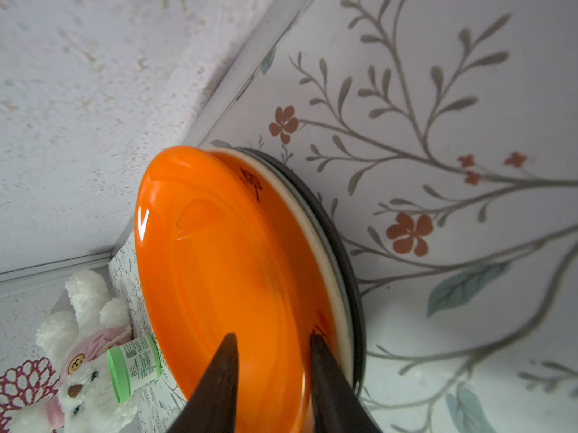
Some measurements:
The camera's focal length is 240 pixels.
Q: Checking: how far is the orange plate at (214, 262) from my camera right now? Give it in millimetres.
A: ~157 mm
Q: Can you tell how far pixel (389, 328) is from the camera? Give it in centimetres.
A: ~10.2 cm
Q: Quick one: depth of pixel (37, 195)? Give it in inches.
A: ~10.0 in
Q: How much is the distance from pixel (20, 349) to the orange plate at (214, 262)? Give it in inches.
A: ~24.8 in
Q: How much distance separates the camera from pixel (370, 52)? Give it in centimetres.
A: ~9.3 cm
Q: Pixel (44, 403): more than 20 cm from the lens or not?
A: Yes
